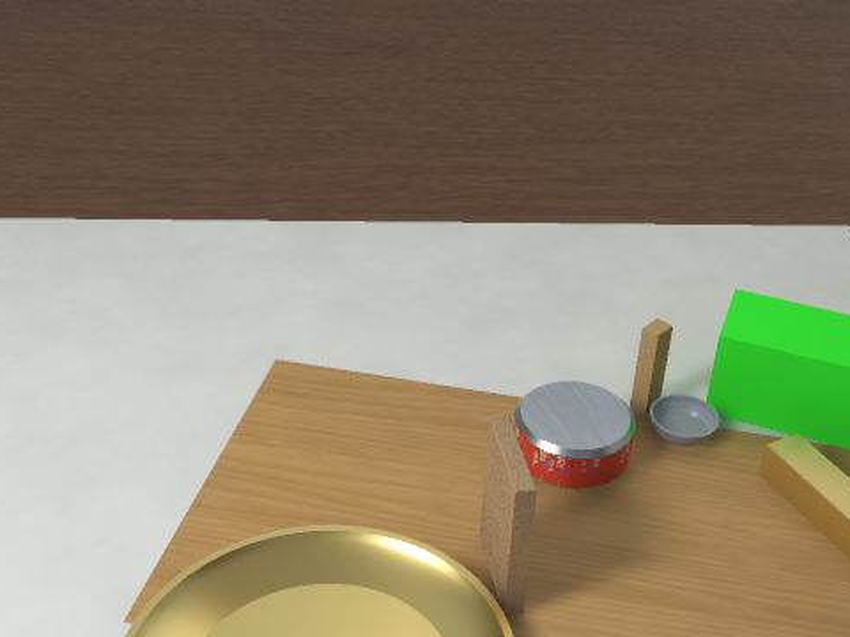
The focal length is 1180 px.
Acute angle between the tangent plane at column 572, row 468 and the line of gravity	0°
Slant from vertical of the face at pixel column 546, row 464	0°
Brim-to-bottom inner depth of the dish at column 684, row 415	0.5 inches
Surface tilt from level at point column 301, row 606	0°
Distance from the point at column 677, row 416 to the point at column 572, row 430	4.4 inches
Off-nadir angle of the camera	56°
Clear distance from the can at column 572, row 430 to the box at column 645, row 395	1.2 inches
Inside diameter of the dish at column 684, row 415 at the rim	1.9 inches
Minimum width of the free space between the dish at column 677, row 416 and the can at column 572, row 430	0.8 inches
